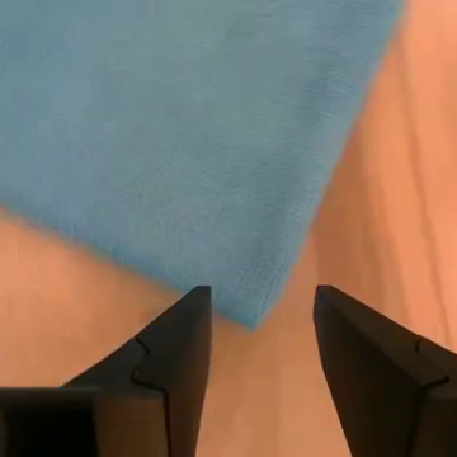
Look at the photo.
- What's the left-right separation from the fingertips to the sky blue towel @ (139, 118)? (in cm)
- Maybe 4.2 centimetres left.
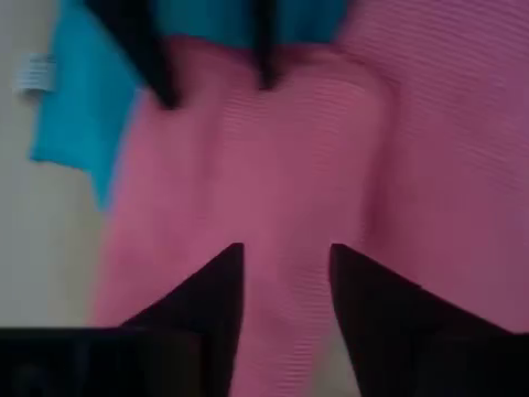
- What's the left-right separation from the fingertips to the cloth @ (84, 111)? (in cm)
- Maybe 9.8 centimetres left.
